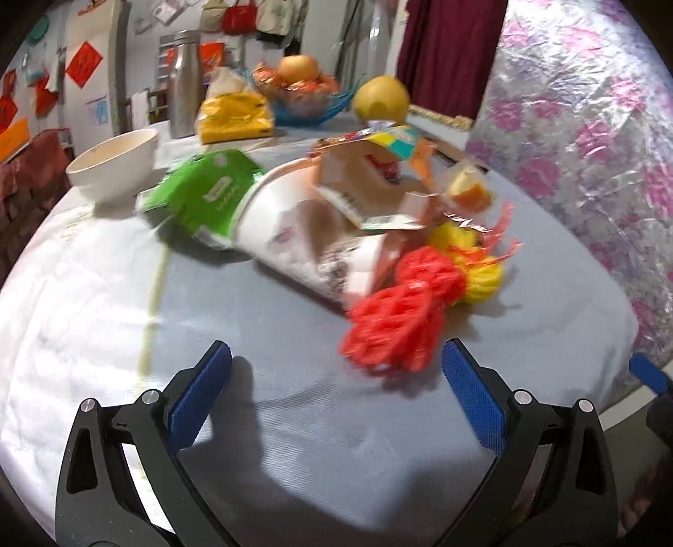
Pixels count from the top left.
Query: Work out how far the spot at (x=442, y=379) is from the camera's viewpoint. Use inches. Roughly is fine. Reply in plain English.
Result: Somewhere near 5 inches.
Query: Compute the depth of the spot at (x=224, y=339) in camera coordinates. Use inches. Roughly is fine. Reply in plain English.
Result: Estimated at 5 inches.
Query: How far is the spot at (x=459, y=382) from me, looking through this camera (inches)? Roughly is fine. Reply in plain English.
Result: It's about 4 inches away.
